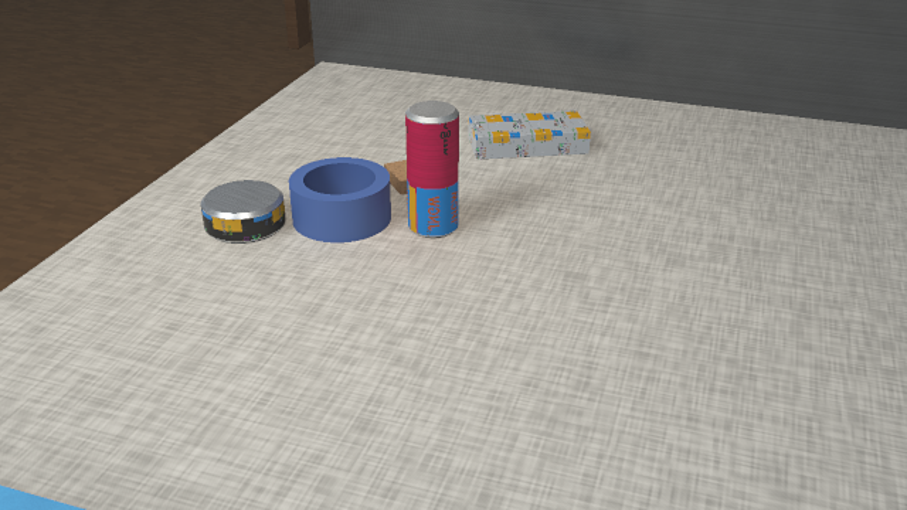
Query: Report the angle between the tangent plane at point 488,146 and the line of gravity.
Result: Roughly 0°
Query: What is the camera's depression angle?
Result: Roughly 31°
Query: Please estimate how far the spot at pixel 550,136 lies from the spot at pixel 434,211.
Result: Roughly 25.1 cm
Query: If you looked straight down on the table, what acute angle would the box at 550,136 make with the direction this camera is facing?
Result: Roughly 83°
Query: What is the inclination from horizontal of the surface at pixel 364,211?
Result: Roughly 90°
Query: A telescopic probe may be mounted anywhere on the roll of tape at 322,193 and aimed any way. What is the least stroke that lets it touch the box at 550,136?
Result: Roughly 15.8 cm
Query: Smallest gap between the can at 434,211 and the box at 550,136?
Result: Roughly 15.2 cm
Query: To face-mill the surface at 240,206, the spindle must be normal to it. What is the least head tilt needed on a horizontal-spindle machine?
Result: Roughly 89°
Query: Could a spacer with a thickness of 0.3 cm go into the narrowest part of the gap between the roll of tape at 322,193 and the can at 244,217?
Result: Yes
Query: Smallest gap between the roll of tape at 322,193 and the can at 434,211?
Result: Roughly 2.2 cm
